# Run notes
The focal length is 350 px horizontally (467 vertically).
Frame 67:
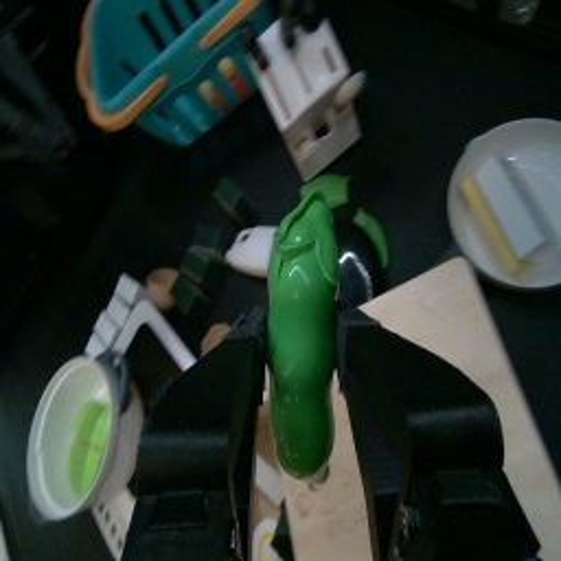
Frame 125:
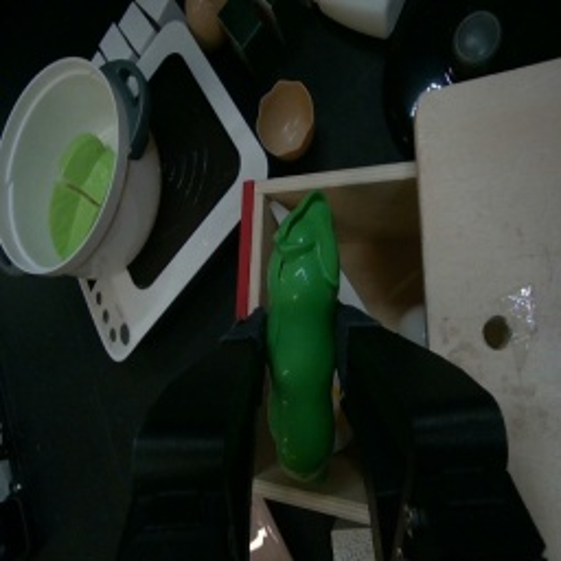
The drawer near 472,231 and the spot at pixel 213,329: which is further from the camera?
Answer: The spot at pixel 213,329.
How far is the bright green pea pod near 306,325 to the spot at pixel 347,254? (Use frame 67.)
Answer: 21.6 cm.
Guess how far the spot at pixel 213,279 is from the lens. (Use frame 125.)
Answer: 28.2 cm.
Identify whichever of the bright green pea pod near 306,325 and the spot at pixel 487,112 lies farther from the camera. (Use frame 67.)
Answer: The spot at pixel 487,112.
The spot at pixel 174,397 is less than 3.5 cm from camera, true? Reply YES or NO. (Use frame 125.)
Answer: NO.
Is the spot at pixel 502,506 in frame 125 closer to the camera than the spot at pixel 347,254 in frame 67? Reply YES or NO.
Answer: YES.
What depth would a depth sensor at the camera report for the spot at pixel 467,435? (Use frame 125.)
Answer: 7.1 cm.
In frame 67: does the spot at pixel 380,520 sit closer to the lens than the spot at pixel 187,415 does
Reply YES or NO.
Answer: NO.
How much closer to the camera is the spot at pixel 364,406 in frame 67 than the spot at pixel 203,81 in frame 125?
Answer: 14.2 cm.
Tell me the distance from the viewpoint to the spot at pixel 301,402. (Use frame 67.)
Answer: 12.3 cm.
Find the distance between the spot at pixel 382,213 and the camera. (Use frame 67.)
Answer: 35.9 cm.
